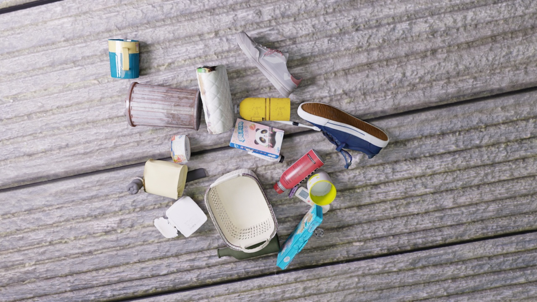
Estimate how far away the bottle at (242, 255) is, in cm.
128.4
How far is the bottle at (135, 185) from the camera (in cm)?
120.2
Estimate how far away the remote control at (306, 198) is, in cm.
126.6
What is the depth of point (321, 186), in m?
1.165
